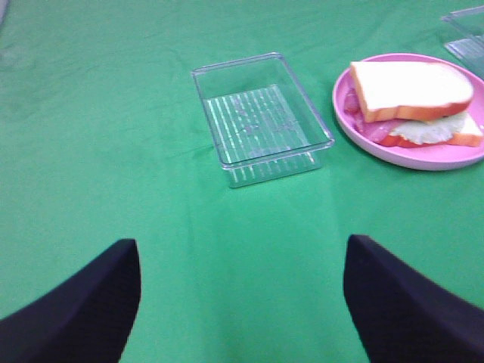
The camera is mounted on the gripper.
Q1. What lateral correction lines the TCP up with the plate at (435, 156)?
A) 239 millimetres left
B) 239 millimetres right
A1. B

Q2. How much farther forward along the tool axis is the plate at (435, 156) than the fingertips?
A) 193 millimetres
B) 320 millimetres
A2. B

